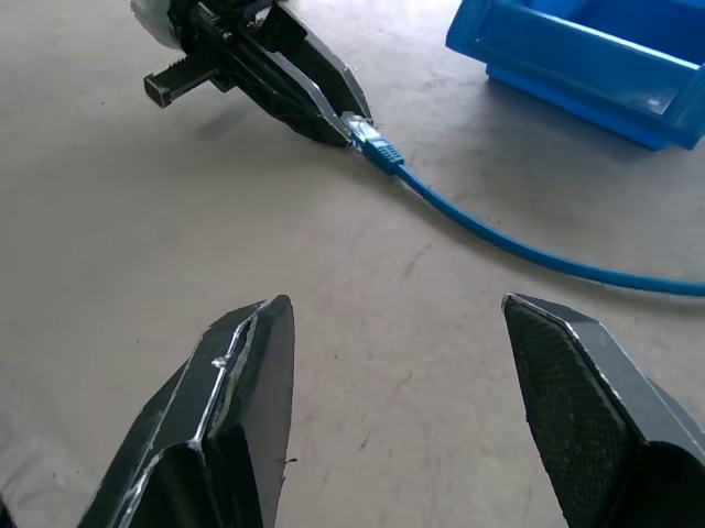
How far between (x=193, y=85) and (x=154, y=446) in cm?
19.9

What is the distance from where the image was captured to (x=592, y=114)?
21.5 cm

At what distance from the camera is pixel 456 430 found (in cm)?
13.0

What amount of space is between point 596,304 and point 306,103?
0.490 feet

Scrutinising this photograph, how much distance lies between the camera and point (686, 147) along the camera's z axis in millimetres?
189

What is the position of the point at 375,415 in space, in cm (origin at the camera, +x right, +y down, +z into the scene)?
(0.9, 4.7, 13.5)

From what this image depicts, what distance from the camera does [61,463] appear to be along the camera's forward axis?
13.1cm

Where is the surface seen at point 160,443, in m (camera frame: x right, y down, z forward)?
(-0.025, 0.024, 0.058)

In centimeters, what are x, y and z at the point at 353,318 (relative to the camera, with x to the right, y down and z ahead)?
(0.2, 2.0, 15.7)

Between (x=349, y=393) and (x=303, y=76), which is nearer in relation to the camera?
(x=349, y=393)

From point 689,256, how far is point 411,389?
12.4 cm

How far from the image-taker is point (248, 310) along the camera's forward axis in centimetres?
8.6

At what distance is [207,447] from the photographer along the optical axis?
0.058 metres

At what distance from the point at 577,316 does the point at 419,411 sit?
6.9 cm

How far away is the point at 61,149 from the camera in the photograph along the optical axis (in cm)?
22.4

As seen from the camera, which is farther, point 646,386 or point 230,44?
point 230,44

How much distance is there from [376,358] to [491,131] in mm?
139

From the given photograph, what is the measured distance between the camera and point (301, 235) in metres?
0.180

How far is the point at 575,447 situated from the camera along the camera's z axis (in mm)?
69

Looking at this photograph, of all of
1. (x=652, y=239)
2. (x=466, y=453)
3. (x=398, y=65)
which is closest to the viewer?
(x=466, y=453)

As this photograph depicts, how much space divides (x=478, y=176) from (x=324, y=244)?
0.263ft

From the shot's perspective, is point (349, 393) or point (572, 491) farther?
point (349, 393)

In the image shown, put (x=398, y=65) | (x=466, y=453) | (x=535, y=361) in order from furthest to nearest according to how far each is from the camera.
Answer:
(x=398, y=65)
(x=466, y=453)
(x=535, y=361)
